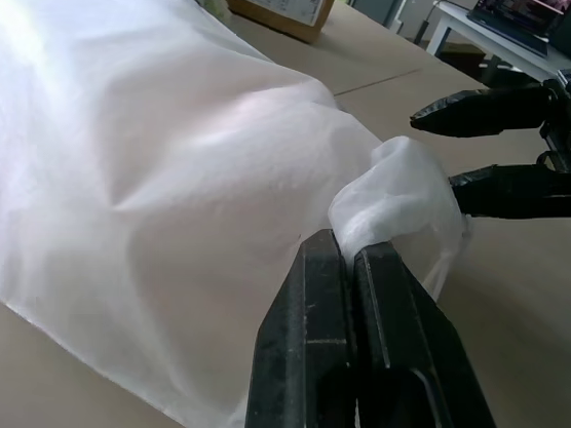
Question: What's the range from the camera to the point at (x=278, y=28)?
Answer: Close to 40.9 cm.

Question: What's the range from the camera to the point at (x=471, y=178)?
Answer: Close to 17.2 cm.

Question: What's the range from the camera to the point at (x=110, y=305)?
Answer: Close to 11.4 cm.

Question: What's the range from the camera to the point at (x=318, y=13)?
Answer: Close to 39.8 cm.

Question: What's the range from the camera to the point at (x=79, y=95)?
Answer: Close to 12.8 cm.

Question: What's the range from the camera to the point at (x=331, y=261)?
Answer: Close to 7.4 cm.

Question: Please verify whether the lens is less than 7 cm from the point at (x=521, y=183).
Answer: No

